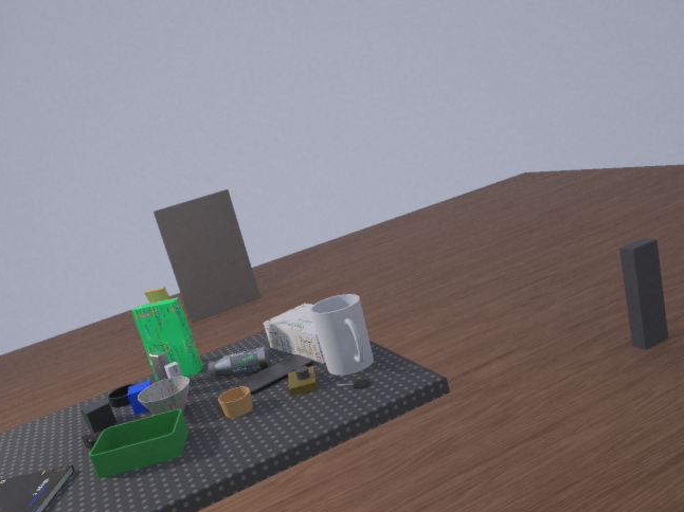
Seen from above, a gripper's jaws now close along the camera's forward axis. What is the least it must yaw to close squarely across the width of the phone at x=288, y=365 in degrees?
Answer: 36°
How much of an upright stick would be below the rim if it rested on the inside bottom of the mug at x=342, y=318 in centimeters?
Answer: 11.8 cm
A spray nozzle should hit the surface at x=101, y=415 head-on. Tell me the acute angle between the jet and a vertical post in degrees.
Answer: 89°
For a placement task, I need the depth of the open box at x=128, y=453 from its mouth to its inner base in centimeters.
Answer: 3.8 cm
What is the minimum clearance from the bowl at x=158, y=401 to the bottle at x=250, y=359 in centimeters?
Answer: 7.8 cm
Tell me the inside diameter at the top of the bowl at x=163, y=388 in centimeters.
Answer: 9.5 cm
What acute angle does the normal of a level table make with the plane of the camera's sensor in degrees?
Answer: 13°
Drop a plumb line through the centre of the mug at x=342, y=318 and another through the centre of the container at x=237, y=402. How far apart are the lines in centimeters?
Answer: 22.4 cm
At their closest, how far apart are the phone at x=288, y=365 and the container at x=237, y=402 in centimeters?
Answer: 2.8 cm
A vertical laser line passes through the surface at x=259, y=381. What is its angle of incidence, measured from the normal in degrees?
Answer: 2°
